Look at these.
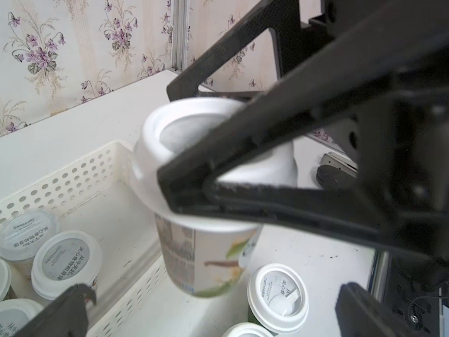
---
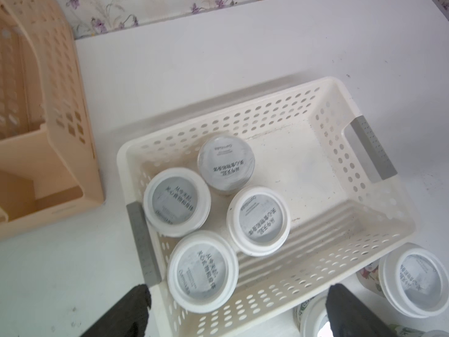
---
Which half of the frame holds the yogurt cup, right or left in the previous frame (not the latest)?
Left.
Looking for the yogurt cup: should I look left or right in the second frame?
Right.
